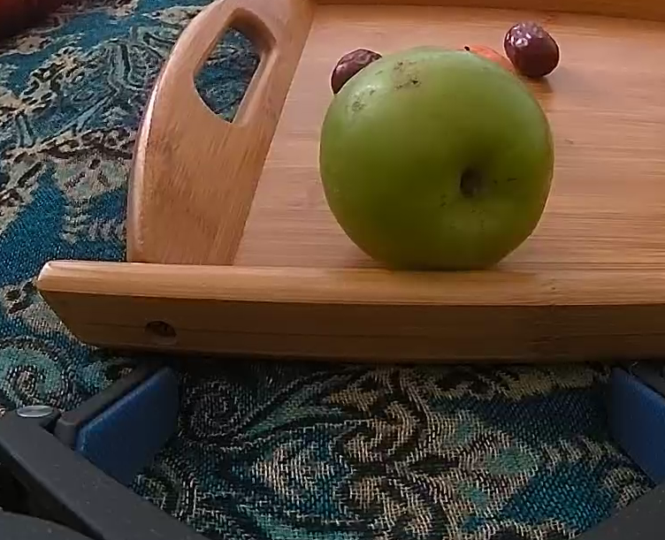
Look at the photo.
- lens-to-green apple seen at <438, 158> distance (millimeters): 139
- point <234, 444> distance from viewpoint (millimeters): 142
- range to the wooden tray seen at <622, 291> (millimeters): 139
- depth of point <145, 329> (millimeters): 155
